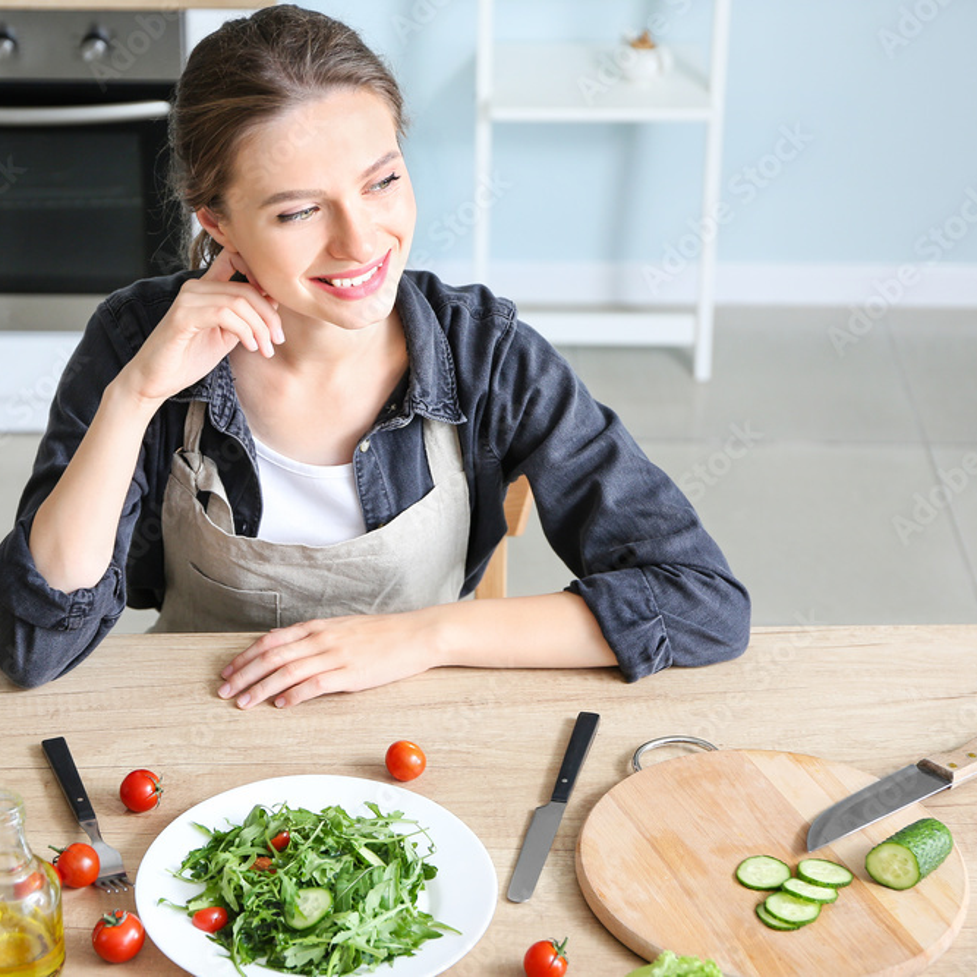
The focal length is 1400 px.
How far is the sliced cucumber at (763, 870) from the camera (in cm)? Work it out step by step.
Edges: (735, 872), (790, 872)
Real size: about 4.0 cm
Size in the image = 790 - 735 = 55 px
Depth = focal length * real size / size in the image = 1400 * 4.0 / 55 = 101.8 cm
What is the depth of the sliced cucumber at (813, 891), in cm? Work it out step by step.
Edges: (782, 883), (837, 898)
Real size: about 4.1 cm
Size in the image = sqrt((837 - 782)^2 + (898 - 883)^2) = 57 px
Depth = focal length * real size / size in the image = 1400 * 4.1 / 57 = 100.7 cm
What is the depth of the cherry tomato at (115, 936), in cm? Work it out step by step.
Edges: (91, 936), (145, 936)
Real size: about 3.7 cm
Size in the image = 145 - 91 = 54 px
Depth = focal length * real size / size in the image = 1400 * 3.7 / 54 = 95.9 cm
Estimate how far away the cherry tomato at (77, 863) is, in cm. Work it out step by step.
Edges: (54, 864), (100, 864)
Real size: about 3.4 cm
Size in the image = 100 - 54 = 46 px
Depth = focal length * real size / size in the image = 1400 * 3.4 / 46 = 103.5 cm
